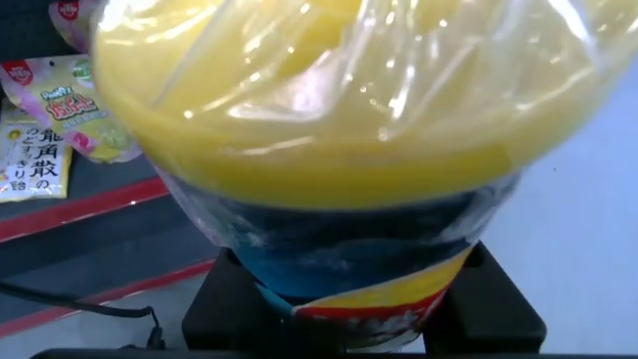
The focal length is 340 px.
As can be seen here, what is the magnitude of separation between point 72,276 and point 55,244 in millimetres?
112

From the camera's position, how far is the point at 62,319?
36.49 inches

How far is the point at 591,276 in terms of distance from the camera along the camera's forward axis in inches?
43.79

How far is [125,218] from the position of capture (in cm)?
97.3

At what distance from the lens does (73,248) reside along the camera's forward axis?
0.959 metres

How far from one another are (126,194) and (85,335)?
55.8 cm

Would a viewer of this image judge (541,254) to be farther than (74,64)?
Yes

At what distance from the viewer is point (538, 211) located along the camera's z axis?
1.208 metres

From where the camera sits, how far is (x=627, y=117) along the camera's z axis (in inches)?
54.61

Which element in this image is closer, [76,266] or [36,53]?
[36,53]

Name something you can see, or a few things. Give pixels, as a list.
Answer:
- tub (347,116)

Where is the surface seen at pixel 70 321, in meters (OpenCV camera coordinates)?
(-0.695, 0.396, 0.925)

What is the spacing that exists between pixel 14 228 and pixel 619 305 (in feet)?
5.290

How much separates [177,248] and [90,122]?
503 mm

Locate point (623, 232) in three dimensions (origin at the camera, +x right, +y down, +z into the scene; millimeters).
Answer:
(1058, 185, 1180)

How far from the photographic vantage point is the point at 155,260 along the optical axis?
0.955 m

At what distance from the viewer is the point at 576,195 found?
1236mm
